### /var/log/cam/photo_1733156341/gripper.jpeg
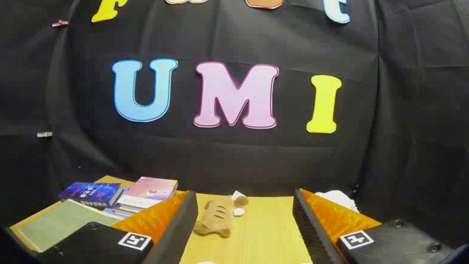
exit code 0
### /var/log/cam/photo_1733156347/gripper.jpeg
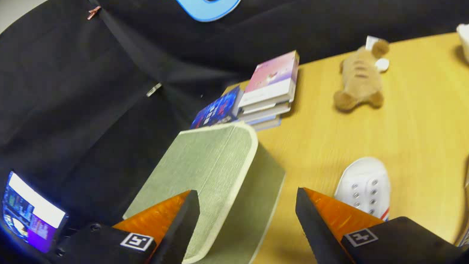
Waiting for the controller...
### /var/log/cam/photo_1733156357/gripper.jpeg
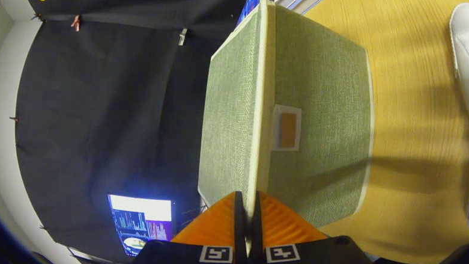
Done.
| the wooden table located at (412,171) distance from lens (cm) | 16.1 |
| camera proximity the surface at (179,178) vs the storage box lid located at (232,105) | storage box lid located at (232,105) |
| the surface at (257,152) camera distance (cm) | 14.1 |
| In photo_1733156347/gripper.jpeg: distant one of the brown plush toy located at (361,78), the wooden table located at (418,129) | brown plush toy |
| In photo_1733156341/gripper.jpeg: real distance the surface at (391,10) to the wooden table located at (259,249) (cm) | 148.6 |
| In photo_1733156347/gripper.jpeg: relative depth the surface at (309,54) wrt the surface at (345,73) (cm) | 24.6 |
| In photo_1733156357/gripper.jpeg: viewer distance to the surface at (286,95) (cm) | 15.9 |
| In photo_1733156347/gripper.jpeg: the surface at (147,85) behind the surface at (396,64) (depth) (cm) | 66.9 |
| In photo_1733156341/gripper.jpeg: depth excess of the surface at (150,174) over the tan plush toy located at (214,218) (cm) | 33.6 |
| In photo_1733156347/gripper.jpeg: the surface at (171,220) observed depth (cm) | 10.2 |
